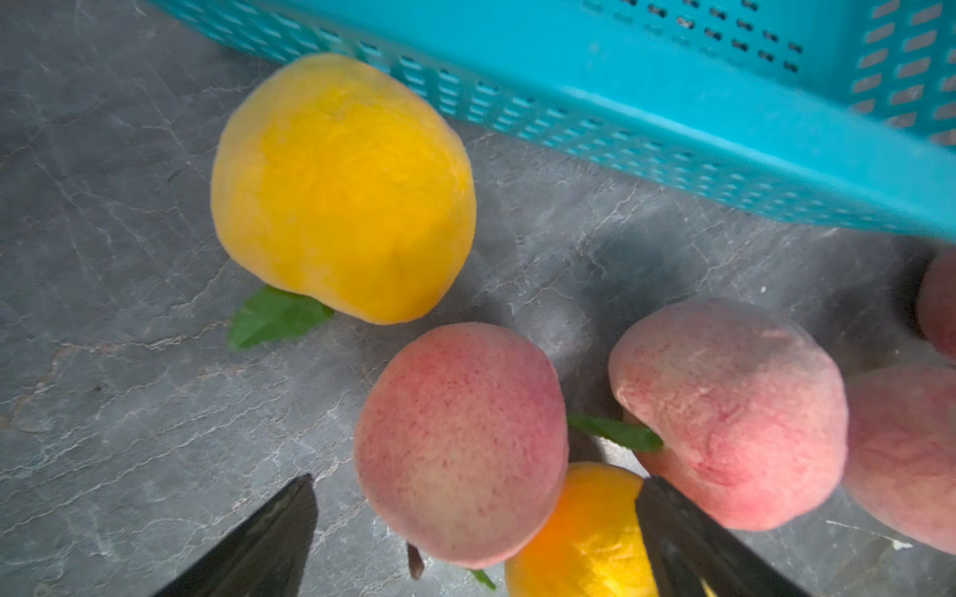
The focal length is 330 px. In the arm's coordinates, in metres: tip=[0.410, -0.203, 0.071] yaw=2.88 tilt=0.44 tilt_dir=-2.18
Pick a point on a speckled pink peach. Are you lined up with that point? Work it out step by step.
Speckled pink peach: at (461, 444)
Going straight down, the gripper lands at: (474, 491)
Gap right in the picture ≈ -0.004 m
Gap up in the picture ≈ 0.015 m
Picture right, in the arm's axes = (cos(yaw), sin(yaw)) = (cos(2.88), sin(2.88)) = (-0.966, 0.259)
Picture up, in the arm's axes = (-sin(yaw), cos(yaw)) = (-0.259, -0.966)
Move = gap right * picture right + gap up * picture up = -0.004 * (-0.966, 0.259) + 0.015 * (-0.259, -0.966) = (0.000, -0.016) m
New position = tip + move = (0.410, -0.203) + (0.000, -0.016) = (0.410, -0.219) m
Distance to move = sqrt(0.000^2 + (-0.016)^2) = 0.016 m
Lined up (within 0.02 m)? 0.016 < 0.02, so yes
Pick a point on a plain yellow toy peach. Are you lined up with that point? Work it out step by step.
Plain yellow toy peach: at (341, 185)
Going straight down, the gripper lands at: (474, 491)
Gap right in the picture ≈ -0.033 m
Gap up in the picture ≈ 0.077 m
Picture right, in the arm's axes = (cos(yaw), sin(yaw)) = (cos(2.88), sin(2.88)) = (-0.966, 0.259)
Picture up, in the arm's axes = (-sin(yaw), cos(yaw)) = (-0.259, -0.966)
Move = gap right * picture right + gap up * picture up = -0.033 * (-0.966, 0.259) + 0.077 * (-0.259, -0.966) = (0.012, -0.083) m
New position = tip + move = (0.410, -0.203) + (0.012, -0.083) = (0.422, -0.286) m
Distance to move = sqrt(0.012^2 + (-0.083)^2) = 0.084 m
Lined up (within 0.02 m)? 0.084 >= 0.02, so no
